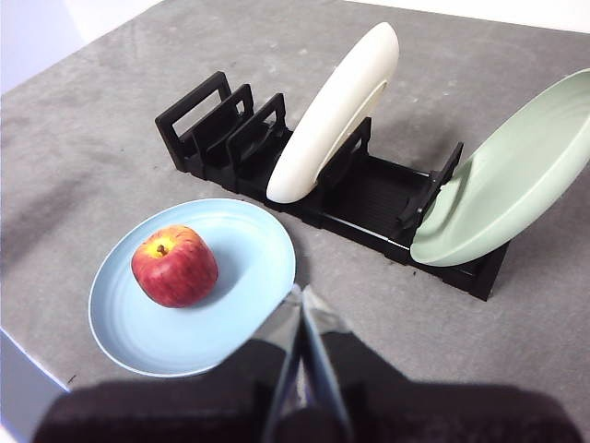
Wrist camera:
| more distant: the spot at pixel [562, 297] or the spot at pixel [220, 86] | the spot at pixel [220, 86] |
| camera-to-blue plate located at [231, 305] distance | 39.6 centimeters |
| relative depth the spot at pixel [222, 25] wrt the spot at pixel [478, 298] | 42.9 centimeters |
